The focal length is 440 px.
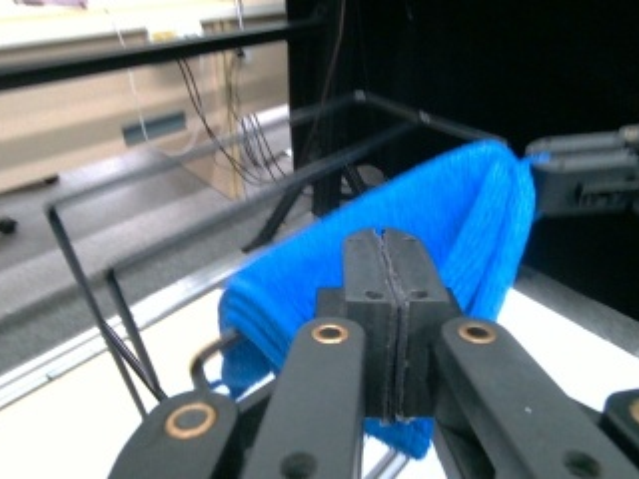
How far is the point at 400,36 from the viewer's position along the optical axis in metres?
1.346

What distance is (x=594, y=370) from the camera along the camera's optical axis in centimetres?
43.6

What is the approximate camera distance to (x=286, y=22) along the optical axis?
1167mm

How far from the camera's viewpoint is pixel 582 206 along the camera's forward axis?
0.582 ft

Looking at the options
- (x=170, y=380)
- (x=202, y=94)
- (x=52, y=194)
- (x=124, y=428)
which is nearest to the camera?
(x=124, y=428)

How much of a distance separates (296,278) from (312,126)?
52.96 inches

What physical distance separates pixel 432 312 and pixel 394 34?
1436mm

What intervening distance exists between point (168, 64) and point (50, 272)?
2.457 ft

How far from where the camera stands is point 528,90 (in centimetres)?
112.4

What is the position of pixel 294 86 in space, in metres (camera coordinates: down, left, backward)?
(-0.473, 0.076, -1.344)

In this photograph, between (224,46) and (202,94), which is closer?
(224,46)

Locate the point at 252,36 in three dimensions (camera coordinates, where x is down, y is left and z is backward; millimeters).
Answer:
(-510, 167, -1093)

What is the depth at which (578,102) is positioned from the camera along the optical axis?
104.2cm

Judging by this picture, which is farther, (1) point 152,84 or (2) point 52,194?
(2) point 52,194

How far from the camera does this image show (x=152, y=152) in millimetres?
2026

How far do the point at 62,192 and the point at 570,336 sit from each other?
6.060ft

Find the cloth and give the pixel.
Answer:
(428, 226)

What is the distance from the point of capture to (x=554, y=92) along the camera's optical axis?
1075 millimetres
